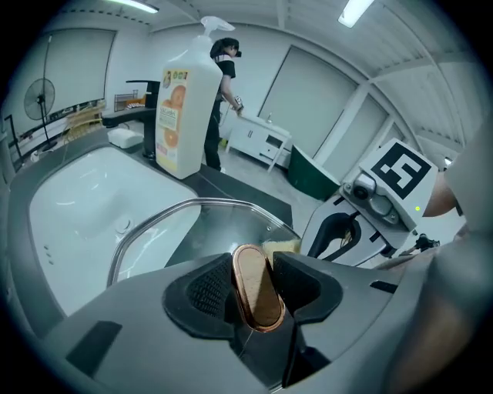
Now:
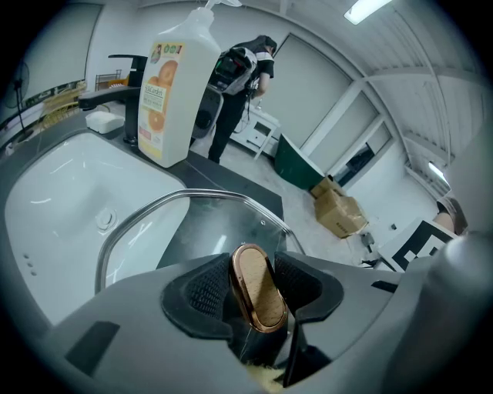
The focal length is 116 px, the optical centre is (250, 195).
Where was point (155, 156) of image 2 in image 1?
[171, 169]
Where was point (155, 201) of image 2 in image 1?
[169, 208]
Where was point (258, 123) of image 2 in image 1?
[269, 136]
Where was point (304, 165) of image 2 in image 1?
[318, 174]
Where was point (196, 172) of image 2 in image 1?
[207, 183]
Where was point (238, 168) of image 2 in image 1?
[252, 180]
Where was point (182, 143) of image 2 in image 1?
[195, 157]
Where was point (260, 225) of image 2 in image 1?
[266, 230]
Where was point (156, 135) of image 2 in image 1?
[172, 151]
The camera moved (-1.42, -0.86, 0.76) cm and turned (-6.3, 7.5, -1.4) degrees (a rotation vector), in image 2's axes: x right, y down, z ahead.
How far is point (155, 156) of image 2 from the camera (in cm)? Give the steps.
Match in image 1: (171, 169)
Lens distortion: too large to triangulate
Depth ≈ 17.4 cm
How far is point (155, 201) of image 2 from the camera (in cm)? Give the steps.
Match in image 1: (169, 208)
Lens distortion: too large to triangulate
Depth ≈ 13.6 cm
